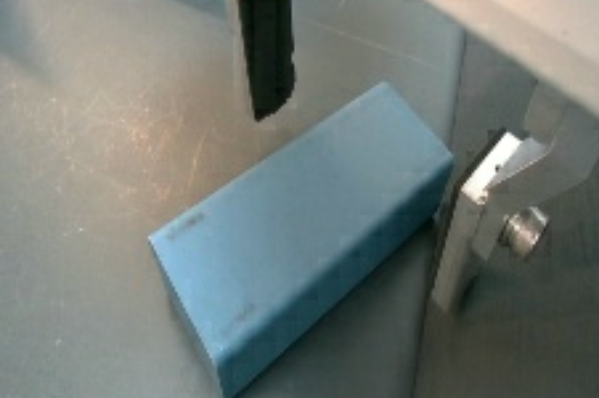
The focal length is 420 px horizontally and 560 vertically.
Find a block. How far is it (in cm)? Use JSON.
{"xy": [250, 269], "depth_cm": 12.3}
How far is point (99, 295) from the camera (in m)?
0.14
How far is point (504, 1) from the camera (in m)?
0.06
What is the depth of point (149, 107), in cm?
18.2
